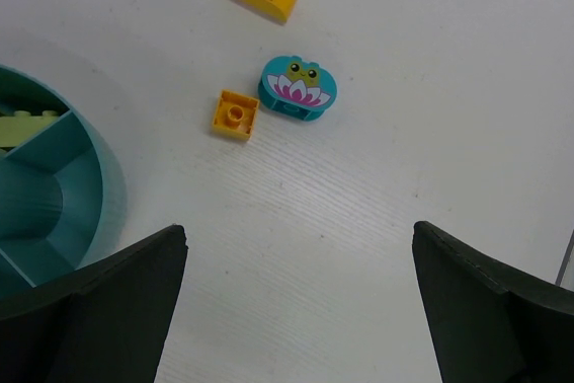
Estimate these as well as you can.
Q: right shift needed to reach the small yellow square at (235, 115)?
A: nope
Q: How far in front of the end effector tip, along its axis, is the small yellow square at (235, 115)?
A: Close to 171 mm.
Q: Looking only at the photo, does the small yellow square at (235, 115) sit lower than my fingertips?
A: Nope.
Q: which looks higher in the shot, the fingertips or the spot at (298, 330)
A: The fingertips are higher in the shot.
